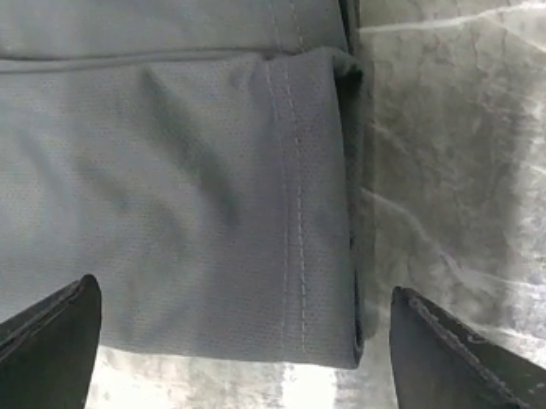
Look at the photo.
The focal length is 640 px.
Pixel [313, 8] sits 18.0 centimetres from the camera.
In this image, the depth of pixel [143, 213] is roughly 20.1 centimetres.
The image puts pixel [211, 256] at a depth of 19.6 centimetres.
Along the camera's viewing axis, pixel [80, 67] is 20.3 centimetres out.
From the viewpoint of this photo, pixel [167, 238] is 20.0 centimetres away.
